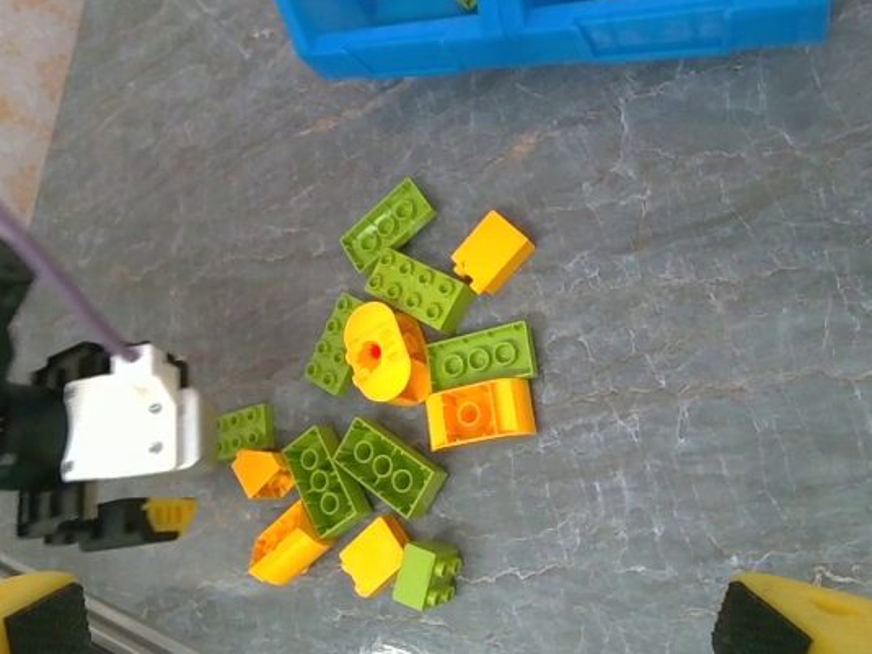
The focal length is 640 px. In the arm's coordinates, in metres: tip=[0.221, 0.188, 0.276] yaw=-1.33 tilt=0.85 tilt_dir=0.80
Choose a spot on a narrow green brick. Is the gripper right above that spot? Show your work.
Narrow green brick: at (370, 455)
Where the gripper would land: (675, 539)
Gap right in the image ~ -0.169 m
Gap up in the image ~ 0.048 m
Image right, in the arm's axes = (cos(yaw), sin(yaw)) = (cos(-1.33), sin(-1.33)) = (0.238, -0.971)
Image up, in the arm's axes = (-sin(yaw), cos(yaw)) = (0.971, 0.238)
Move = gap right * image right + gap up * image up = -0.169 * (0.238, -0.971) + 0.048 * (0.971, 0.238) = (0.006, 0.176) m
Goal = tip + move = (0.221, 0.188) + (0.006, 0.176) = (0.227, 0.364) m
Length of the move = sqrt(0.006**2 + 0.176**2) = 0.176 m
Lined up (within 0.02 m)? 0.176 >= 0.02, so no
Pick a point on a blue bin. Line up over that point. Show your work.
Blue bin: at (729, 20)
Where the gripper would land: (675, 539)
Gap right in the image ~ 0.054 m
Gap up in the image ~ 0.239 m
Image right, in the arm's axes = (cos(yaw), sin(yaw)) = (cos(-1.33), sin(-1.33)) = (0.238, -0.971)
Image up, in the arm's axes = (-sin(yaw), cos(yaw)) = (0.971, 0.238)
Move = gap right * image right + gap up * image up = 0.054 * (0.238, -0.971) + 0.239 * (0.971, 0.238) = (0.245, 0.004) m
Goal = tip + move = (0.221, 0.188) + (0.245, 0.004) = (0.466, 0.192) m
Length of the move = sqrt(0.245**2 + 0.004**2) = 0.245 m
Lined up before moving (within 0.02 m)? 0.245 >= 0.02, so no
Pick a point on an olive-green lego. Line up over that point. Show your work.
Olive-green lego: at (328, 371)
Where the gripper would land: (675, 539)
Gap right in the image ~ -0.204 m
Gap up in the image ~ 0.106 m
Image right, in the arm's axes = (cos(yaw), sin(yaw)) = (cos(-1.33), sin(-1.33)) = (0.238, -0.971)
Image up, in the arm's axes = (-sin(yaw), cos(yaw)) = (0.971, 0.238)
Move = gap right * image right + gap up * image up = -0.204 * (0.238, -0.971) + 0.106 * (0.971, 0.238) = (0.054, 0.223) m
Goal = tip + move = (0.221, 0.188) + (0.054, 0.223) = (0.275, 0.411) m
Length of the move = sqrt(0.054**2 + 0.223**2) = 0.229 m
Lined up before moving (within 0.02 m)? 0.229 >= 0.02, so no
